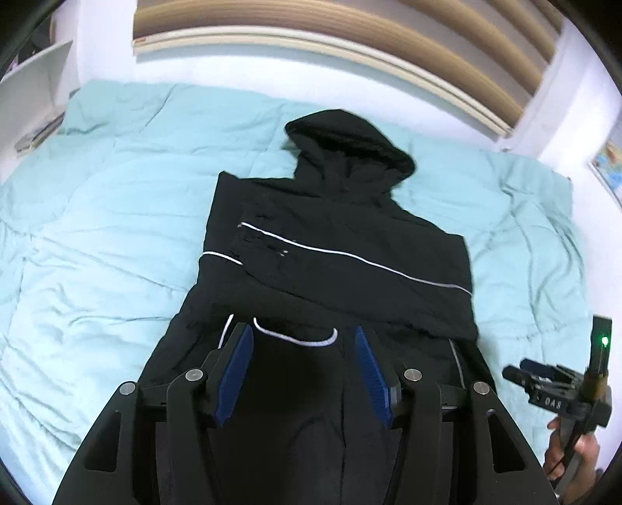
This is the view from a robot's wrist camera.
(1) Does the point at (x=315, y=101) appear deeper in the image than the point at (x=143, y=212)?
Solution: Yes
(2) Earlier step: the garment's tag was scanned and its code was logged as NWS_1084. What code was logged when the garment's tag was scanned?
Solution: The logged code was NWS_1084.
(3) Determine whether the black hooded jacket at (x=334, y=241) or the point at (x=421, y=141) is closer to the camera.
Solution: The black hooded jacket at (x=334, y=241) is nearer.
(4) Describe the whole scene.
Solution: A black hooded garment with white piping is laid out on a bed with a pale blue quilted cover. Black gripper jaws with blue pads reach in from the bottom, and a hand holds another black device on the right. Behind the bed are a white wall and a window with a striped blind.
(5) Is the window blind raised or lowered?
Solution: Mostly lowered
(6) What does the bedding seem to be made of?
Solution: It seems to be made of soft, padded quilted fabric.
